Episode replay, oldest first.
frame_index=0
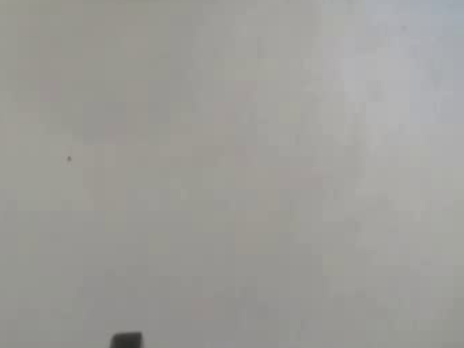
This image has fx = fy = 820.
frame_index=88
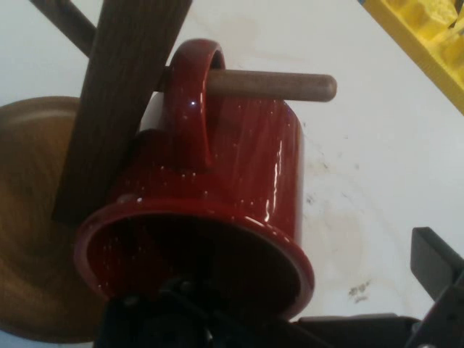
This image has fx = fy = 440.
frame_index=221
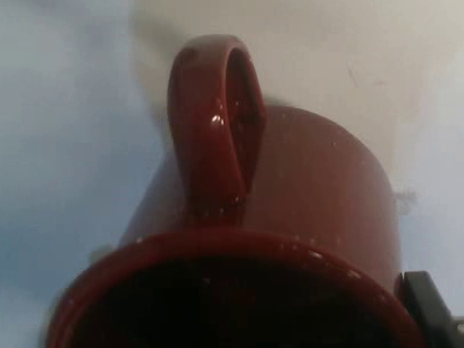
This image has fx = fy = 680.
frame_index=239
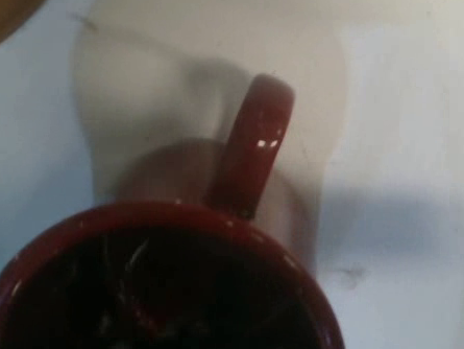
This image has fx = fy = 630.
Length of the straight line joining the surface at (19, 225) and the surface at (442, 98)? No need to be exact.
17 centimetres
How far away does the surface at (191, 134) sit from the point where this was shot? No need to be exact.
24 centimetres
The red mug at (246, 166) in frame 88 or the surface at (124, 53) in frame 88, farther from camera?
The red mug at (246, 166) in frame 88
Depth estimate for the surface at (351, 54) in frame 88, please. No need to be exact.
50 centimetres
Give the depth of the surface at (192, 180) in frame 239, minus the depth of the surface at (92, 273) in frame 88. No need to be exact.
5 centimetres
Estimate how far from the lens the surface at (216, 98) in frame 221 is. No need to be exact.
14 centimetres
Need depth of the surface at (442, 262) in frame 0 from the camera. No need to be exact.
41 centimetres
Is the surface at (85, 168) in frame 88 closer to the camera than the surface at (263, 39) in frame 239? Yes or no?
Yes
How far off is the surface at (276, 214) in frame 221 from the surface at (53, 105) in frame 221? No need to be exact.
15 centimetres
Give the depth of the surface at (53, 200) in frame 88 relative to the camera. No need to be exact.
25 centimetres
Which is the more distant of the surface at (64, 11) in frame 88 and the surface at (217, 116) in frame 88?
The surface at (217, 116) in frame 88
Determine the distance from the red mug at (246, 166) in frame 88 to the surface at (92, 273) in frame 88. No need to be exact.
8 centimetres
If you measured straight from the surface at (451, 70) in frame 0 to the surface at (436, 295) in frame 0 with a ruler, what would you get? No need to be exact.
11 centimetres
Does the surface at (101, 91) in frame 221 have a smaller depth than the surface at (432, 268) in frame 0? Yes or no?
Yes
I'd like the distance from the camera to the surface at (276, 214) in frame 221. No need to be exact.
14 centimetres
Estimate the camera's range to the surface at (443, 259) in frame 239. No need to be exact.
25 centimetres
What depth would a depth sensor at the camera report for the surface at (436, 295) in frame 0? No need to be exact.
41 centimetres
